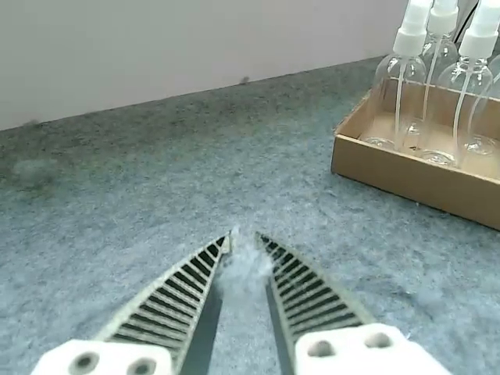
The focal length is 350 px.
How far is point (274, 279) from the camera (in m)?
0.108
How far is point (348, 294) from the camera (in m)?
0.095
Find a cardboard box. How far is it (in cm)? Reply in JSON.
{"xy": [466, 193], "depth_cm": 27.1}
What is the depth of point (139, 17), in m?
0.391
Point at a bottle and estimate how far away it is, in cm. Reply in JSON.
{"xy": [396, 94], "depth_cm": 31.7}
